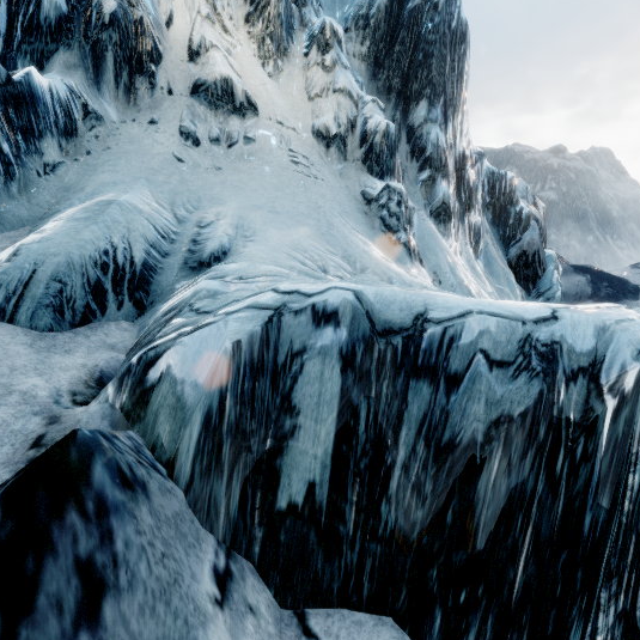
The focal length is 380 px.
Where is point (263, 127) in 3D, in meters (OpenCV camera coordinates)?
(-0.71, -2.42, 4.66)

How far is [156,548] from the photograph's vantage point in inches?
40.1

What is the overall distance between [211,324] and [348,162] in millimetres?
4549

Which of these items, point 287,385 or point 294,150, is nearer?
point 287,385

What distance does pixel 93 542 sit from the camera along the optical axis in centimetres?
91

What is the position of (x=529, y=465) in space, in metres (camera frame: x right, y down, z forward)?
(0.73, 0.51, 1.38)

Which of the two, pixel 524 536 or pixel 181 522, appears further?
pixel 524 536

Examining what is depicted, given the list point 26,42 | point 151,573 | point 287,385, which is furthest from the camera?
point 26,42

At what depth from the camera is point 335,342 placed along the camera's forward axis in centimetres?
133

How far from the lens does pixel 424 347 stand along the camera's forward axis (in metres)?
1.42

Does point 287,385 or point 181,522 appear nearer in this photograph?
point 181,522

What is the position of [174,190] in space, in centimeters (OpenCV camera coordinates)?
(-131, -117, 335)

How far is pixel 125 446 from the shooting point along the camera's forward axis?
1110 mm

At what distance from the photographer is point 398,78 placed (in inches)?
272

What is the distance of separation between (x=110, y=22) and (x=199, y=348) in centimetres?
429

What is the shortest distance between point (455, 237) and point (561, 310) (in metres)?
5.44

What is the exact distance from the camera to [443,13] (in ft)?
22.0

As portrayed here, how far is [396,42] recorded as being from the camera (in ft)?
22.8

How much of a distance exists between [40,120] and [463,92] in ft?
24.4

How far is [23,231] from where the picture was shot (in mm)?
2455

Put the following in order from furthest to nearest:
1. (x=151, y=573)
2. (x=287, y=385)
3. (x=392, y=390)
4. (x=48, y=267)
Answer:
1. (x=48, y=267)
2. (x=392, y=390)
3. (x=287, y=385)
4. (x=151, y=573)

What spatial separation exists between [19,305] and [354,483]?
1766 mm

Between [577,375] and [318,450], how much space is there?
102 centimetres
